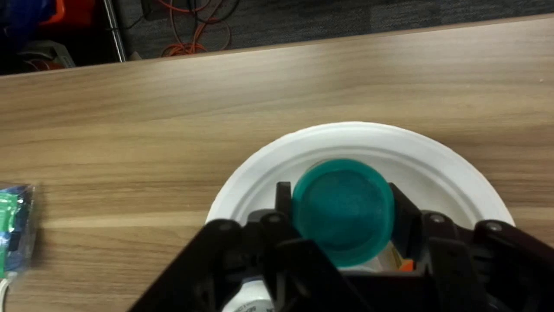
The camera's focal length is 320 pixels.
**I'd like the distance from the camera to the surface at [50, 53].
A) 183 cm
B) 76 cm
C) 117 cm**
C)

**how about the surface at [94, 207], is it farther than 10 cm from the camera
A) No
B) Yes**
B)

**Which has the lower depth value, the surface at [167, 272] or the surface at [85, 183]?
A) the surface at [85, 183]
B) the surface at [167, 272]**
B)

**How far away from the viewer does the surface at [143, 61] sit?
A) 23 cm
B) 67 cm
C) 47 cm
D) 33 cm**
A)

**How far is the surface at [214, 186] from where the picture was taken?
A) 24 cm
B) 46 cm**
A)

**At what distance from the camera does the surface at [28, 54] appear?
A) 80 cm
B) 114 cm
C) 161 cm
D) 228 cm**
B)

